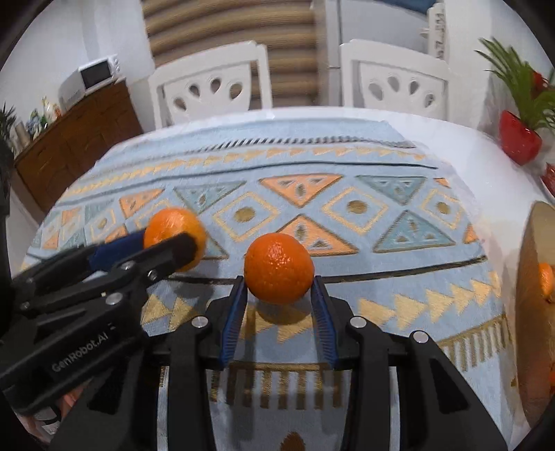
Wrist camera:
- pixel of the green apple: Green apple not found
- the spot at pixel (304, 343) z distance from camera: 11.8 centimeters
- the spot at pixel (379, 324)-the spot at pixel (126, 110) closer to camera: The spot at pixel (379, 324)
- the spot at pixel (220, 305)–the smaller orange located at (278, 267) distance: 3.5 centimeters
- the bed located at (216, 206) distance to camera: No bed visible
